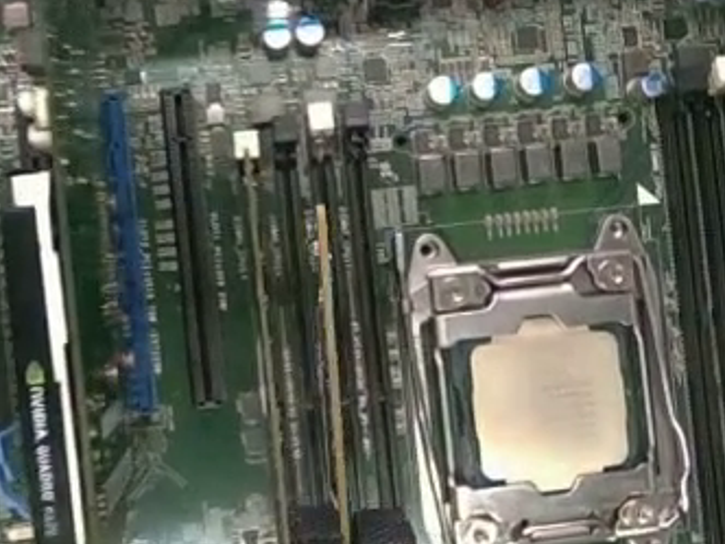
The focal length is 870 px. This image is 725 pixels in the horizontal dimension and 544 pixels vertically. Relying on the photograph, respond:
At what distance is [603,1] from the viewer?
0.256 metres

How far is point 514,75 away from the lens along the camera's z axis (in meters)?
0.254

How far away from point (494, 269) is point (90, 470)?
0.127m

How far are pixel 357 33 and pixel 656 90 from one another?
87mm

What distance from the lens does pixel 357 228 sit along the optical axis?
249mm

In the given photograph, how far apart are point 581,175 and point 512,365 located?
5.9 centimetres

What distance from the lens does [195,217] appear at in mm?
241

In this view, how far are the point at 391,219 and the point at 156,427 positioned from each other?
90 mm

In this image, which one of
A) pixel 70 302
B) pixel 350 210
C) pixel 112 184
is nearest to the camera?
pixel 70 302

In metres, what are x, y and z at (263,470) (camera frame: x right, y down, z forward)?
(-0.029, 0.057, 0.251)

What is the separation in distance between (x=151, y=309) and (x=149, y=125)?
5.3 centimetres

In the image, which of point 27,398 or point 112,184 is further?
point 112,184

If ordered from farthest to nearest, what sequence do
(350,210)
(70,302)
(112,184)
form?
(350,210), (112,184), (70,302)

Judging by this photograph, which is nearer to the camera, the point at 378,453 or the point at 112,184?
the point at 112,184

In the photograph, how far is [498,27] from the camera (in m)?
0.253

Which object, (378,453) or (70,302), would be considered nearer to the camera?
(70,302)

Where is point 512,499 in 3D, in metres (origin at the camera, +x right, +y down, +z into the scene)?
(0.042, 0.064, 0.254)

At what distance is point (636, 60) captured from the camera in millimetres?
255

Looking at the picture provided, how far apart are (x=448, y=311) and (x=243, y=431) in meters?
0.068

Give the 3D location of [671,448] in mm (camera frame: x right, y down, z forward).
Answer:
(90, 51, 262)

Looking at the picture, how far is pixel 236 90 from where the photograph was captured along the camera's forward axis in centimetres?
24.6

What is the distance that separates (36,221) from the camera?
0.572ft

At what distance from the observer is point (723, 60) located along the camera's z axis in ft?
0.794
